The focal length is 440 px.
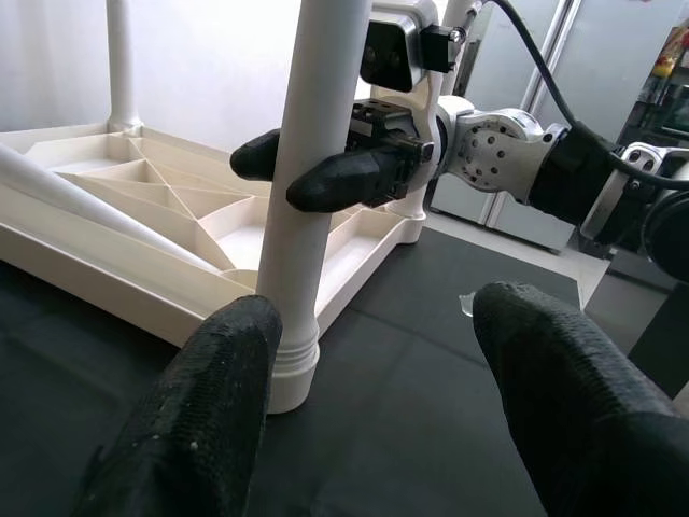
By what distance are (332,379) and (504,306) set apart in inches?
10.55

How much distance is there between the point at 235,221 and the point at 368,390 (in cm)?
23.8

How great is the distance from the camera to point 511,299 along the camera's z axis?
89 mm

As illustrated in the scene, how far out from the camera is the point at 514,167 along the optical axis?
1.048ft

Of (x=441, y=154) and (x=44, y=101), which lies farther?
(x=44, y=101)

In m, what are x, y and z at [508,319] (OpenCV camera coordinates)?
(0.031, 0.012, 0.086)

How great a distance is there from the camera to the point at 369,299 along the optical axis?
17.90 inches

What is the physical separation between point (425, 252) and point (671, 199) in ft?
1.148

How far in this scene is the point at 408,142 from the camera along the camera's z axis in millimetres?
270

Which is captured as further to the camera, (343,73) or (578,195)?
(578,195)

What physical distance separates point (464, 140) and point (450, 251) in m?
0.298

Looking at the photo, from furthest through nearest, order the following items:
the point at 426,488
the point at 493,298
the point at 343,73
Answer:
the point at 426,488
the point at 343,73
the point at 493,298

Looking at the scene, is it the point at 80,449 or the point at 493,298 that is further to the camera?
the point at 80,449

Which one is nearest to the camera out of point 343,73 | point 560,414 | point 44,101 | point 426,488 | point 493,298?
point 560,414

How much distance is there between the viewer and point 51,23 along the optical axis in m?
0.602

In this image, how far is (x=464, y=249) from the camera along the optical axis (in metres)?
0.635

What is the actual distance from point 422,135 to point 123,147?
43.6 cm

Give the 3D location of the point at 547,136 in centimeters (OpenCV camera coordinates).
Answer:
(13.9, -8.4, 30.6)

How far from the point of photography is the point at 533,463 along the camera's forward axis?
75 millimetres

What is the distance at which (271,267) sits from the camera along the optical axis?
244 millimetres

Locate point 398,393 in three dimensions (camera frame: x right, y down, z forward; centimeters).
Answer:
(4.0, 10.7, 34.2)

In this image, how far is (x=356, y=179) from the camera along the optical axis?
22.7cm

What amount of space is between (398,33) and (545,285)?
44.8 cm
